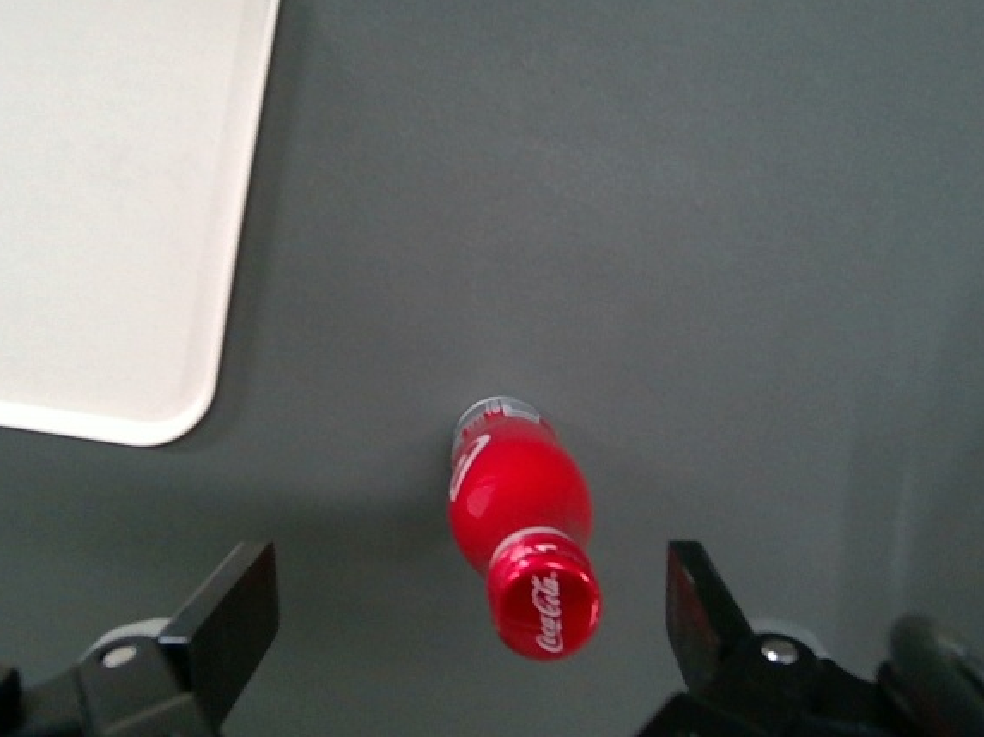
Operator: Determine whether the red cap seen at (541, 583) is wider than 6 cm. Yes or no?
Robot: No
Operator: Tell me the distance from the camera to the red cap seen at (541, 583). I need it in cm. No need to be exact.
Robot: Looks like 15 cm.
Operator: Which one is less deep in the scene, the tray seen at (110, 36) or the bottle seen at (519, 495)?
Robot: Should be the bottle.
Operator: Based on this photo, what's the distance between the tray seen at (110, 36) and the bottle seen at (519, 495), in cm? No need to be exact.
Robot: Around 30 cm.
